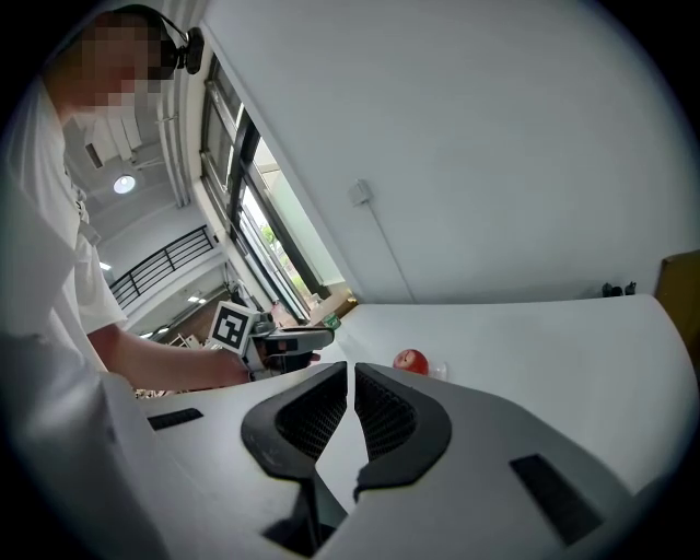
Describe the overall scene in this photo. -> A fisheye view looks past a pair of black gripper jaws toward a white table with a round red object on it. On the left, a person in a white top with a blurred face holds a device over the table. Behind them are a plain pale wall, tall windows and a high ceiling with lights.
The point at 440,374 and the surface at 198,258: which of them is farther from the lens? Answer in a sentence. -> The surface at 198,258 is the farther one.
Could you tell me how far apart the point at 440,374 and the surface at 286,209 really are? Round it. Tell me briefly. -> 1.7 meters or so.
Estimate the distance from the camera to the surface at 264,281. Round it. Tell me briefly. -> Looks like 3.4 meters.
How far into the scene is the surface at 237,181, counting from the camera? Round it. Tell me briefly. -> Close to 1.7 meters.
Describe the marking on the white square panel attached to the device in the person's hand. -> It has a black-and-white blocky square pattern, like a fiducial marker.
